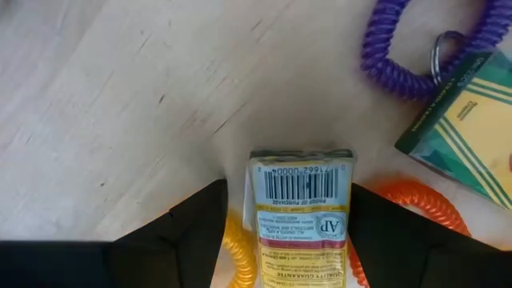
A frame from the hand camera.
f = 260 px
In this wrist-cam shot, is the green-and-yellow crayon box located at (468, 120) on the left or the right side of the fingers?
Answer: right
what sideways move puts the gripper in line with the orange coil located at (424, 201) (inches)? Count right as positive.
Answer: 2
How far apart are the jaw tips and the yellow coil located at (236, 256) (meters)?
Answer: 0.03
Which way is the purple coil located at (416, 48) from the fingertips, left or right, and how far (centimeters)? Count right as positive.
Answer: 4
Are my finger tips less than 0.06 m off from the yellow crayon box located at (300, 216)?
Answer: yes
